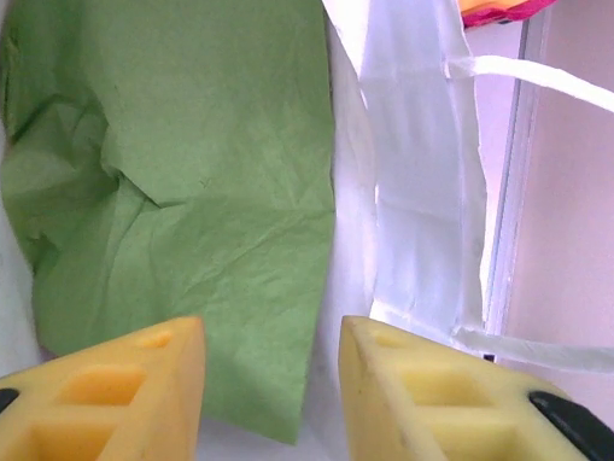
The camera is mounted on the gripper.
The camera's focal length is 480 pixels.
To drag the bag at x=409, y=186 toward the centre of the photo, which way should it be pulled, right or left?

left

A hand reaching in from which edge of the photo is less likely to knock the green napkin at x=165, y=93, left or right?

right

